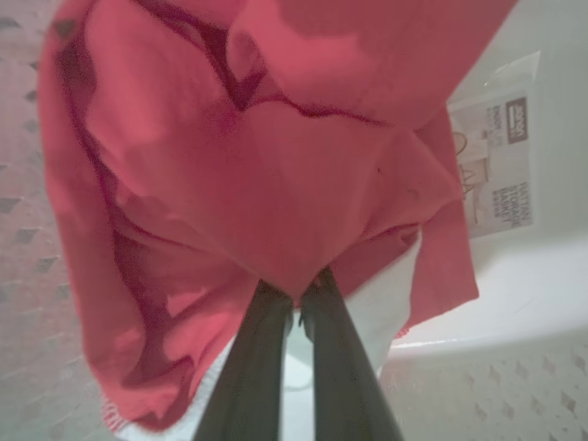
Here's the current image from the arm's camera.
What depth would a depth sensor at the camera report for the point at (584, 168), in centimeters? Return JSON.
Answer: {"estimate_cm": 11.5}
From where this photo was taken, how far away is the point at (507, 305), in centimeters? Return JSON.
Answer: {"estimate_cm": 14.9}
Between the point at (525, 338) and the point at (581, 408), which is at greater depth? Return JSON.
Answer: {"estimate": "point at (525, 338)"}
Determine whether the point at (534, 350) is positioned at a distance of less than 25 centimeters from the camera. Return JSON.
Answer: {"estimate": true}
